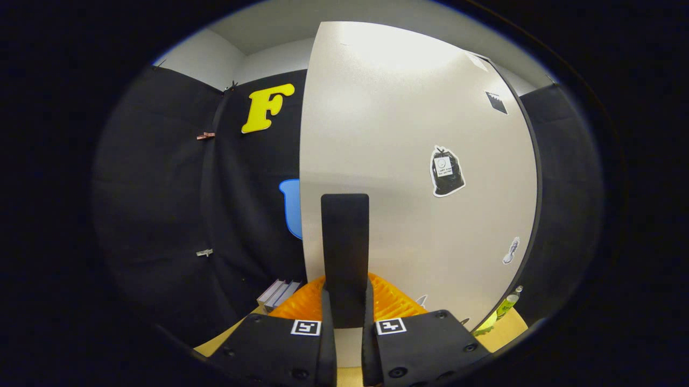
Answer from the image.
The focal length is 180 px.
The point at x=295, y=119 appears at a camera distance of 0.705 m.
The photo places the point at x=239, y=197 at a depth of 0.769 m.
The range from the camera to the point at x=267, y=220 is 0.780 m.
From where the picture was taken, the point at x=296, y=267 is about 0.776 m away.
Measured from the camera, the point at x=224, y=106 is 0.713 m away.
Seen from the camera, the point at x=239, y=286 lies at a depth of 0.784 m.
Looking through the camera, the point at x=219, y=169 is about 0.758 m away.
